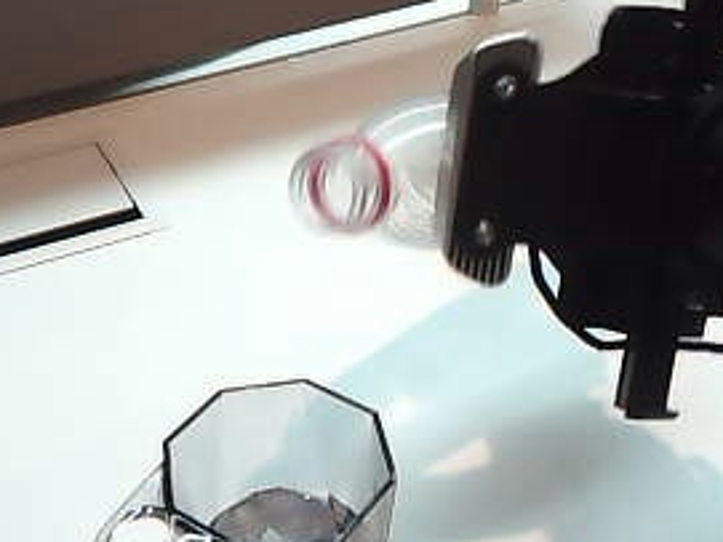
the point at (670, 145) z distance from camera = 393 millimeters
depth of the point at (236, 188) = 721 millimeters
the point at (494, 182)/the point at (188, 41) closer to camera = the point at (494, 182)
